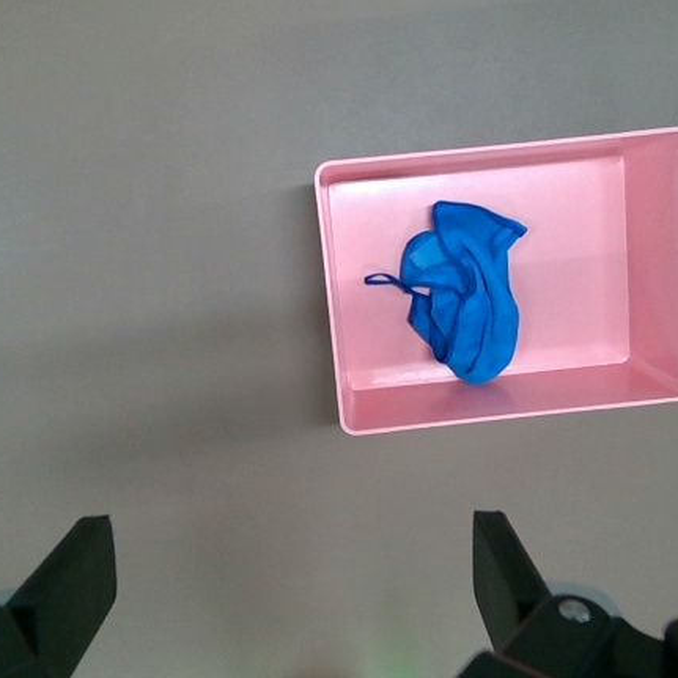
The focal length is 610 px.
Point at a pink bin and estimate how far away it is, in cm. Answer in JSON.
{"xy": [661, 271], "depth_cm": 56.2}
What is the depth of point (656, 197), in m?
0.56
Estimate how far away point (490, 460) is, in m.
0.66
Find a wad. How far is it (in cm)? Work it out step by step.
Pixel: (471, 293)
Endpoints: (422, 337), (525, 227)
Apparent size = sqrt((525 - 422)^2 + (337 - 227)^2) = 151 px
Physical size: about 14.7 cm
Distance = focal length * physical size / apparent size = 610 * 14.7 / 151 = 59.4 cm
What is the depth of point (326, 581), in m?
0.68
